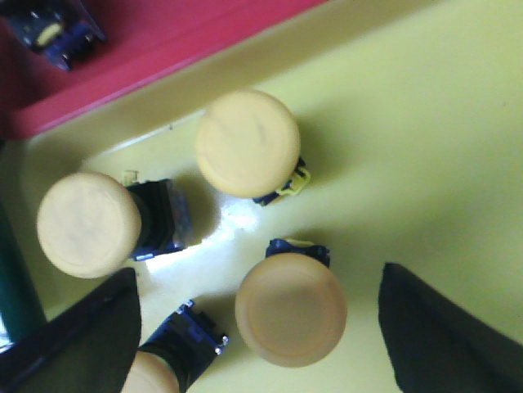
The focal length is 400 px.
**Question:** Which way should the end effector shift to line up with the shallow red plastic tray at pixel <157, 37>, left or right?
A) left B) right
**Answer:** A

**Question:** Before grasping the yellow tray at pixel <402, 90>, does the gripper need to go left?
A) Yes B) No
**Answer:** B

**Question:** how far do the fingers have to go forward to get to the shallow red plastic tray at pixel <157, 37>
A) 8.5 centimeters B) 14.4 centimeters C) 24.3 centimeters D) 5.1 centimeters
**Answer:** B

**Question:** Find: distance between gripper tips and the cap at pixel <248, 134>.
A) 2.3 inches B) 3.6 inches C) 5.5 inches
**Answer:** A

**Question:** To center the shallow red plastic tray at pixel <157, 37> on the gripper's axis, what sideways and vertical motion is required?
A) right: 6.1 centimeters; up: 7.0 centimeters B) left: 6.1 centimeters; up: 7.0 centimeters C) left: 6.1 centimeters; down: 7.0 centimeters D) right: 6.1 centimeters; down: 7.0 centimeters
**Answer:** B

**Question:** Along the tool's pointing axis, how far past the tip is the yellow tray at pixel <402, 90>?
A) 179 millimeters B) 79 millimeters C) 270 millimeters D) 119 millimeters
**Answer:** D

